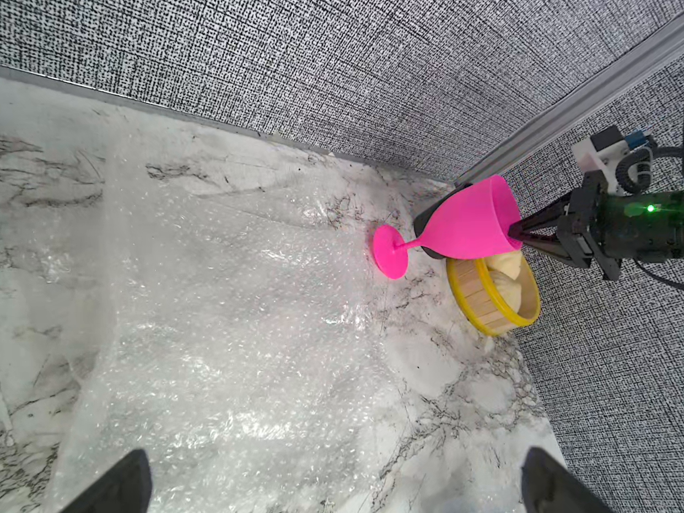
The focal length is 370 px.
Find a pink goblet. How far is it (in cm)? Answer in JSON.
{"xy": [468, 223], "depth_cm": 41.9}
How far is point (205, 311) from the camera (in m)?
0.334
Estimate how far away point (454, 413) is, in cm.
48.0
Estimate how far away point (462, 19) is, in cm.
44.5
